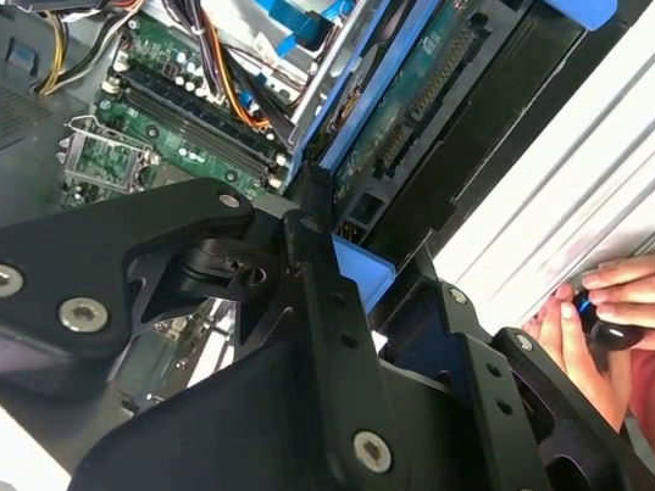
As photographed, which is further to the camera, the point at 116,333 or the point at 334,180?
the point at 334,180

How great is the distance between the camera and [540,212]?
435 mm

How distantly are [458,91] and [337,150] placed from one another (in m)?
0.05

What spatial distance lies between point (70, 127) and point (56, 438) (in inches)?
15.19

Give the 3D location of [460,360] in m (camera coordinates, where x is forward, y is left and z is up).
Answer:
(0.100, -0.027, -0.024)

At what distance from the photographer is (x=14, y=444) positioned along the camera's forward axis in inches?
2.50

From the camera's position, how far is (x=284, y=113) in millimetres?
333

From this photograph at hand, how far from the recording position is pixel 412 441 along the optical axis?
0.259ft

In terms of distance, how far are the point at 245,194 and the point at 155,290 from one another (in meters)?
0.33

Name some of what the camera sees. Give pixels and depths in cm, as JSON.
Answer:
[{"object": "disk", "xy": [418, 93], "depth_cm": 12.0}]

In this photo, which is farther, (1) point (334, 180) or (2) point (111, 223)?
(1) point (334, 180)

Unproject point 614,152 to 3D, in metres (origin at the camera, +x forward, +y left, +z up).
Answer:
(0.403, -0.241, 0.078)

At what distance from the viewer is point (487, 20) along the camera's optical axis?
0.353ft

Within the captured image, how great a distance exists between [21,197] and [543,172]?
43.2 centimetres

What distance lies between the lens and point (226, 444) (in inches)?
2.58

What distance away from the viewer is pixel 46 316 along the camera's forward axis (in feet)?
0.21

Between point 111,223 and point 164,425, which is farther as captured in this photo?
point 111,223

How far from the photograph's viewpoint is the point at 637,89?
376 mm
